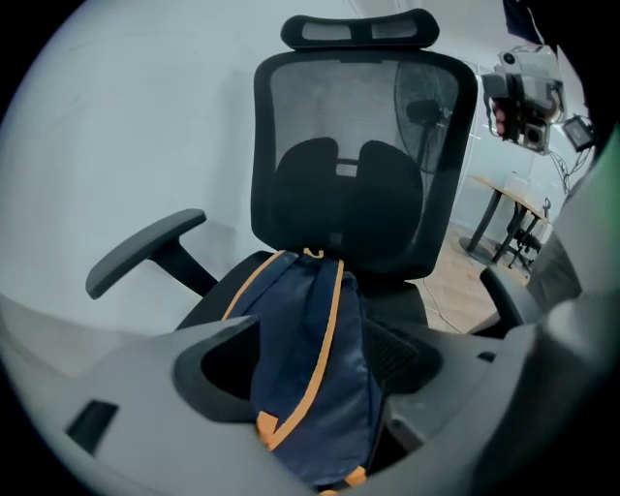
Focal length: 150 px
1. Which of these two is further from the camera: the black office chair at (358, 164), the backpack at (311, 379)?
The black office chair sits farther back.
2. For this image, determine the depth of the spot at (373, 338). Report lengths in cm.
Approximately 7.0 cm.
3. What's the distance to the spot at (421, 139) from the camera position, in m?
Estimated at 0.199 m.
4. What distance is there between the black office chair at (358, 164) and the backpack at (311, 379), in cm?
About 35.1 cm.
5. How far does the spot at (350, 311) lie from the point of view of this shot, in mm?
Its depth is about 214 mm.
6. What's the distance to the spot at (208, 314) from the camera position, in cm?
Close to 24.3 cm.
